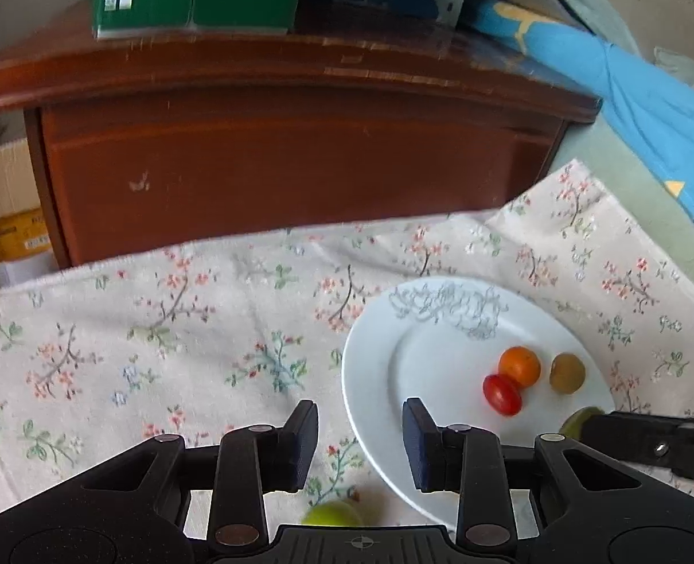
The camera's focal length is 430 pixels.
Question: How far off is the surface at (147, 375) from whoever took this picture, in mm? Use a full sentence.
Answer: From where the picture was taken, the surface at (147, 375) is about 232 mm away.

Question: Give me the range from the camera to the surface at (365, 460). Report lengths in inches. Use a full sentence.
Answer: The surface at (365, 460) is at a depth of 8.7 in.

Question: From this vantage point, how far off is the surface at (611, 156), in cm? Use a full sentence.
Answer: The surface at (611, 156) has a depth from the camera of 34.2 cm.

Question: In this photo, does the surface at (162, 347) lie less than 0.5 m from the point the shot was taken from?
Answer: yes

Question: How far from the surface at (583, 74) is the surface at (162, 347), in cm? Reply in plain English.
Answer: Straight-line distance, the surface at (162, 347) to the surface at (583, 74): 44.6 cm.

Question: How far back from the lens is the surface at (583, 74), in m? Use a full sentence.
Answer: Seen from the camera, the surface at (583, 74) lies at a depth of 0.351 m.

